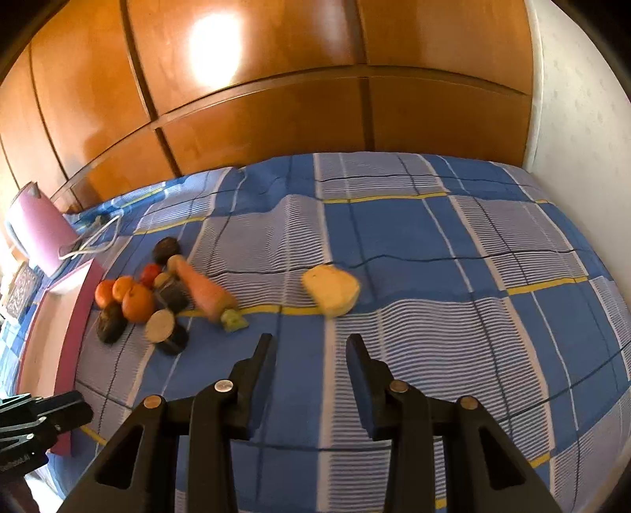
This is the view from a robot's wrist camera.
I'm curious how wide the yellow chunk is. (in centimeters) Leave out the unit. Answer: 3.5
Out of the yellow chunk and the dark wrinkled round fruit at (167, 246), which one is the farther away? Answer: dark wrinkled round fruit
